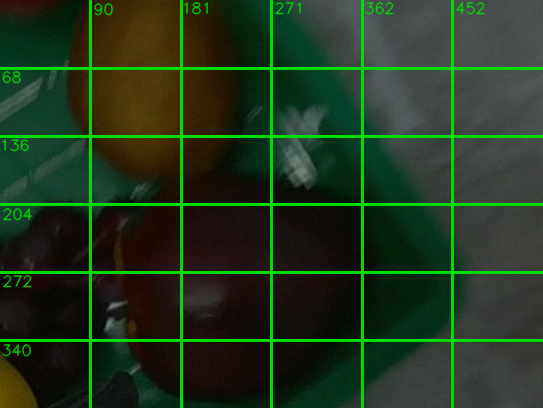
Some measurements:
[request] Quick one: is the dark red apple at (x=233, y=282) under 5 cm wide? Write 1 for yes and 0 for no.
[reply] 0
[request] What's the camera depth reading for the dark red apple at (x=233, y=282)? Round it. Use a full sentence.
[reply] From the lens, the dark red apple at (x=233, y=282) is about 22 cm away.
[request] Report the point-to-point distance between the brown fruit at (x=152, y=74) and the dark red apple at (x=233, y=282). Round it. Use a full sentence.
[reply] Measured in 3D, the distance from the brown fruit at (x=152, y=74) to the dark red apple at (x=233, y=282) is 7 cm.
